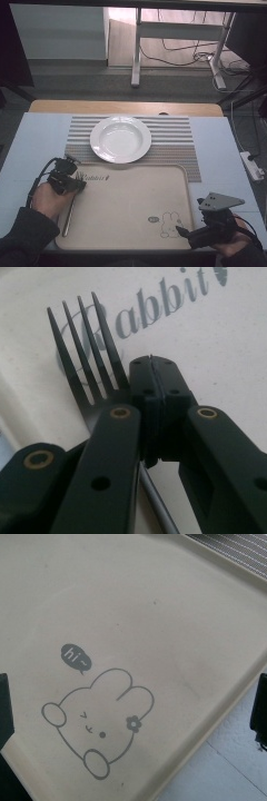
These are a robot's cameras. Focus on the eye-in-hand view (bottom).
Q: How about the rabbit drawing near (98,720), does it exceed 0.17 metres across? Reply YES or NO.
A: NO
Q: The tray near (151,601) or the rabbit drawing near (98,720): which one is farther away from the camera?
A: The tray
Q: The rabbit drawing near (98,720) and the tray near (151,601): distance?
A: 0.125 metres
